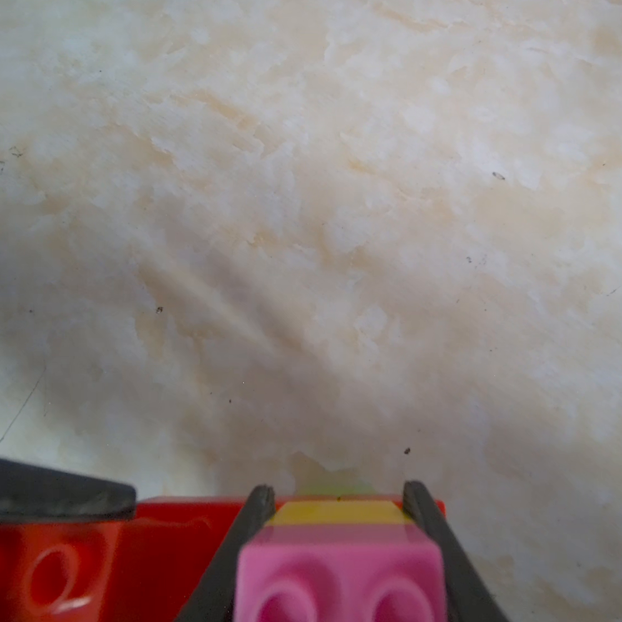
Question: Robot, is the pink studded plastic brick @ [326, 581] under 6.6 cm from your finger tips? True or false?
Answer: True.

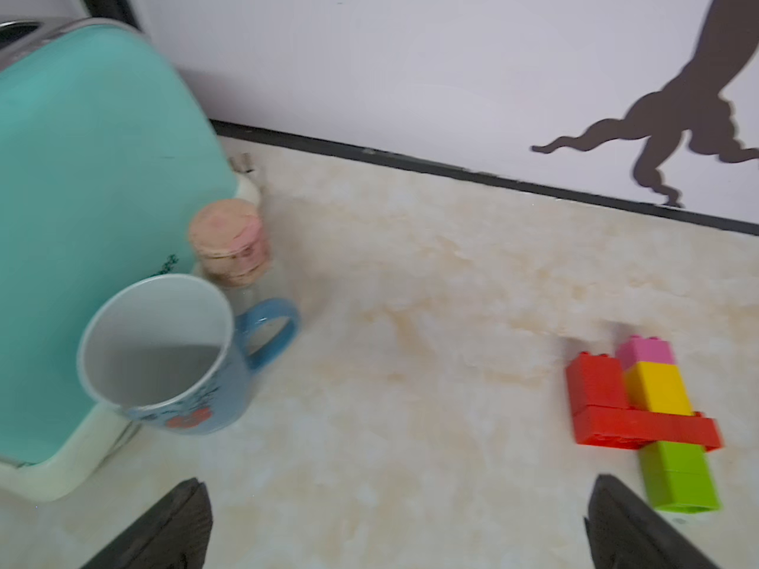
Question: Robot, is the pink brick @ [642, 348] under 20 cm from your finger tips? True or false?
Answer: False.

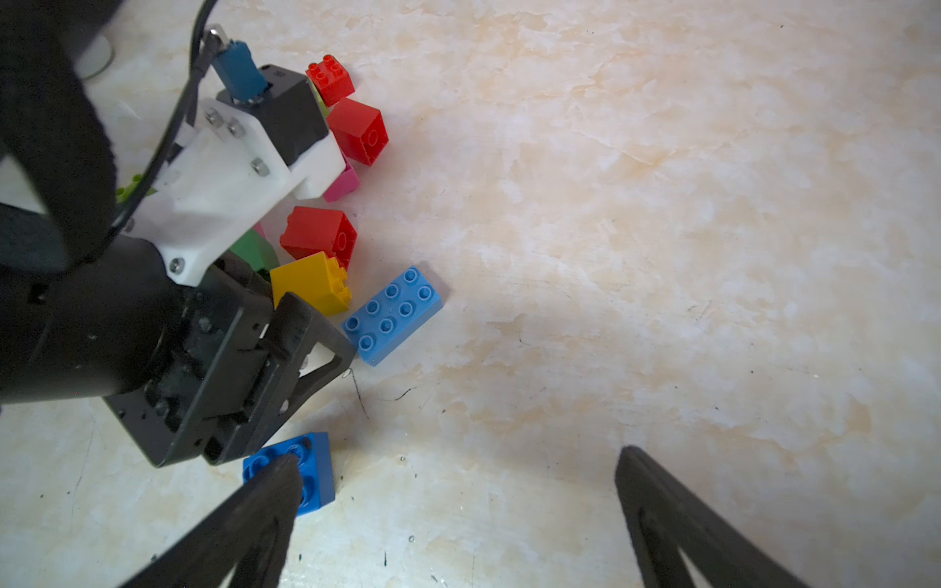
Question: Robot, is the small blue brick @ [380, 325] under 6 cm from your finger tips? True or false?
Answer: False.

